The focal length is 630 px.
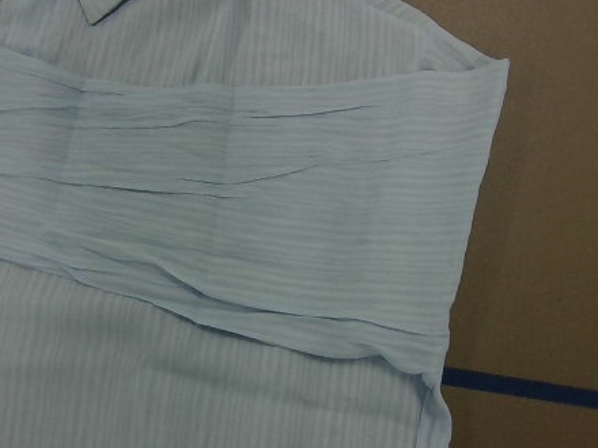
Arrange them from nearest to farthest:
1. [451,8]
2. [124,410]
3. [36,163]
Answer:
1. [124,410]
2. [36,163]
3. [451,8]

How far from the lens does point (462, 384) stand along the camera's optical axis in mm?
352

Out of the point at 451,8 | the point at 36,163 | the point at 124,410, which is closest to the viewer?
the point at 124,410

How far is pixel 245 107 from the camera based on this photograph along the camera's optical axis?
374mm

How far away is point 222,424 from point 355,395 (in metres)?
0.07

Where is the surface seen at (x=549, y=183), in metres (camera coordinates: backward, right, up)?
(-0.374, 0.148, 0.024)

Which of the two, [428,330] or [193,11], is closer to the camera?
[428,330]

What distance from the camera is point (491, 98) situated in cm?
37.0

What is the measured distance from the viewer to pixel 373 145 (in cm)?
37.1

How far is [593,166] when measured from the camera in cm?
37.7

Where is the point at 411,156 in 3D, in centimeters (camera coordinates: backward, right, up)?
(-36.8, 6.5, 3.9)

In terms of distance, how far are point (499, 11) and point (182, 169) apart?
0.723 feet

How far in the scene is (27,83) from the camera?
370mm

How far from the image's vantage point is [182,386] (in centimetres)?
34.3

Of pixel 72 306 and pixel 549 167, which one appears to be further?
pixel 549 167

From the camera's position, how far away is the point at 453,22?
0.39 m

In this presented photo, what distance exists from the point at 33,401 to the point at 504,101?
12.65 inches

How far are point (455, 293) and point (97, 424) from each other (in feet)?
0.68

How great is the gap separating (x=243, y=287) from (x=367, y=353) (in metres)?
0.08

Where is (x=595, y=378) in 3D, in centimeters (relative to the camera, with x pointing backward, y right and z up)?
(-35.5, 16.5, -8.6)

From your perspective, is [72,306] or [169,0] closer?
[72,306]

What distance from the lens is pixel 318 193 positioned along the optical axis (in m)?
0.37

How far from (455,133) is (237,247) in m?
0.14
